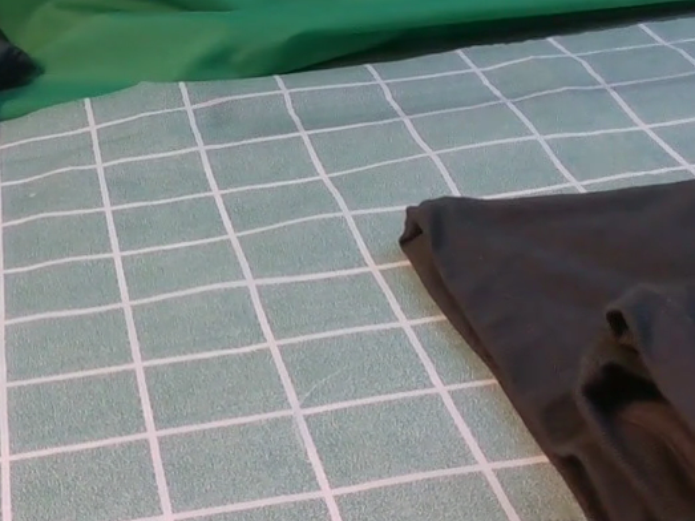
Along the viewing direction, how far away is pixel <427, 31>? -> about 63.7 centimeters
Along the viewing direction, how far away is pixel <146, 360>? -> about 41.0 centimeters
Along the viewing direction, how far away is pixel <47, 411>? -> about 38.8 centimeters
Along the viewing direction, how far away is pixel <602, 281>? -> about 43.9 centimeters
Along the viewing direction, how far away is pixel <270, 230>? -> about 48.4 centimeters
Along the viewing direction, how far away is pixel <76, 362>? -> about 41.0 centimeters
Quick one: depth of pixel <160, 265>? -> about 46.5 centimeters
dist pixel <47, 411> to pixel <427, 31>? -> about 33.1 centimeters
